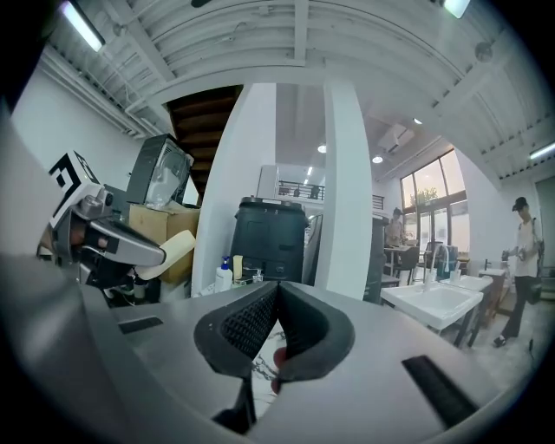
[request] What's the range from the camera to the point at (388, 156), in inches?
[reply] 176.3 in
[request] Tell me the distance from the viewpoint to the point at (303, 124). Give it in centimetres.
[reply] 417.1 cm
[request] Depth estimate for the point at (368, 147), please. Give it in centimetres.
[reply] 63.1 cm
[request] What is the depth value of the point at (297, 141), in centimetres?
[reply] 501.9 cm
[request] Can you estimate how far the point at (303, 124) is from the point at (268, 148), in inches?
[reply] 113.6 in
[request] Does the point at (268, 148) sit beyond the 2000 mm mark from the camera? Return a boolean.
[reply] true
